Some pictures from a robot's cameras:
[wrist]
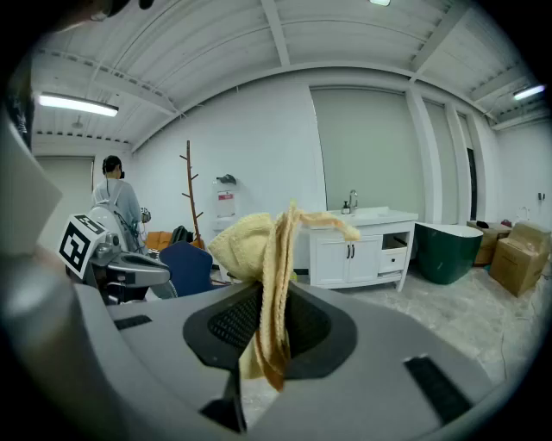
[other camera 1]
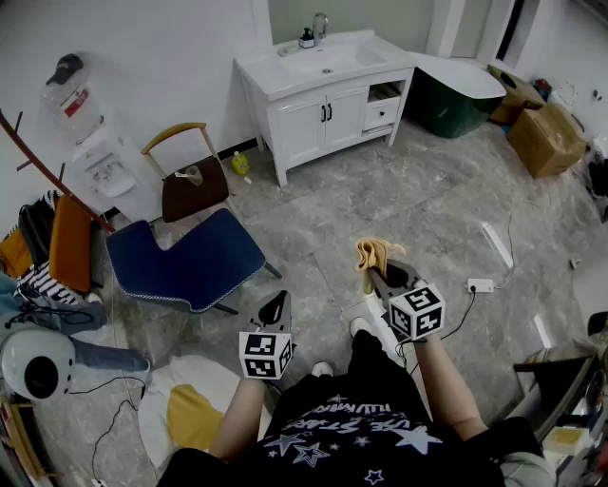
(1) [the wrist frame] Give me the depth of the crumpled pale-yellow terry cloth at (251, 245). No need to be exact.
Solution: 0.1 meters
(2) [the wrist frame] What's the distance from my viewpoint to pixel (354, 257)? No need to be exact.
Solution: 1.0 meters
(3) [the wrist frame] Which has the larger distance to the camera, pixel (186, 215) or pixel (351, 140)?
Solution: pixel (186, 215)
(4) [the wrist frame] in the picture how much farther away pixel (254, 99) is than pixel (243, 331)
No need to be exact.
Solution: 1.4 meters
